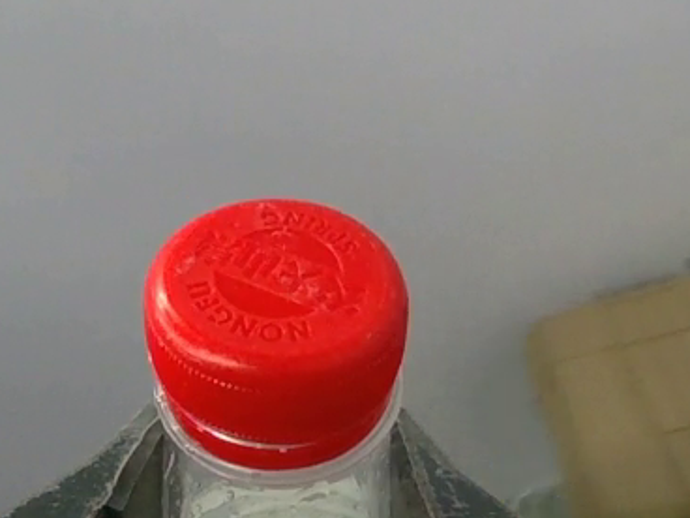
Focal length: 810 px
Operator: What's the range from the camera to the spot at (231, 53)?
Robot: The spot at (231, 53) has a depth from the camera of 51.5 cm.
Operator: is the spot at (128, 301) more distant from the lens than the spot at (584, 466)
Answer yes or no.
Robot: yes
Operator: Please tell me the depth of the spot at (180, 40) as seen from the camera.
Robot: The distance between the lens and the spot at (180, 40) is 50.8 cm.
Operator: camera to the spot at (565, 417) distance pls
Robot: The camera sees the spot at (565, 417) at a depth of 55.2 cm.
